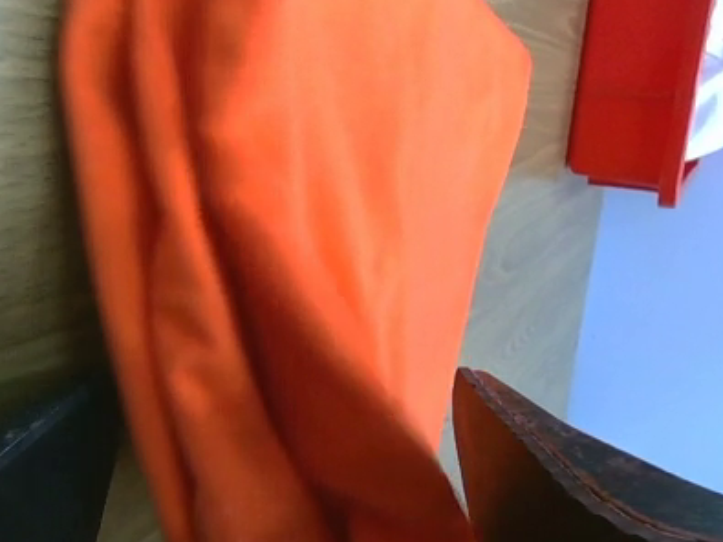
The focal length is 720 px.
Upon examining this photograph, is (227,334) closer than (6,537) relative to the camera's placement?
No

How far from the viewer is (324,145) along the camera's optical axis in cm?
16.1

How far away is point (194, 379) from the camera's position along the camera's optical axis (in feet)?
0.41

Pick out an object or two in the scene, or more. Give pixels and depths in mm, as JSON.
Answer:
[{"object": "red crate", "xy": [647, 22], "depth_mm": 497}, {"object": "orange t-shirt", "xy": [273, 169], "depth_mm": 132}]

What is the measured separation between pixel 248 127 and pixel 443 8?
11.1cm

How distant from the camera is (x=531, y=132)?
17.29 inches

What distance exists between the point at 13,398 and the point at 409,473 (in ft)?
0.24

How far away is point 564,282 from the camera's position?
2.077ft

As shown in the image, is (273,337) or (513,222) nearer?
(273,337)

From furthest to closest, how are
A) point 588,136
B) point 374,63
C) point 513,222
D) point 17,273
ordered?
point 588,136, point 513,222, point 374,63, point 17,273

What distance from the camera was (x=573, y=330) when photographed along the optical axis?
0.73 meters

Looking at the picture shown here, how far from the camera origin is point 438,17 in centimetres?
21.4

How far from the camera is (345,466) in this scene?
0.412 feet

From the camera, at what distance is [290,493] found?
0.13 metres

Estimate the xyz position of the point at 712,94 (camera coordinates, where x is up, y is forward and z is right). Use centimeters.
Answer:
(12.8, 54.3, 25.5)

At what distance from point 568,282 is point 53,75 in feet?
1.90

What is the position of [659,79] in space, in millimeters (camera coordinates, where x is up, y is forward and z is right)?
(127, 497, 198)
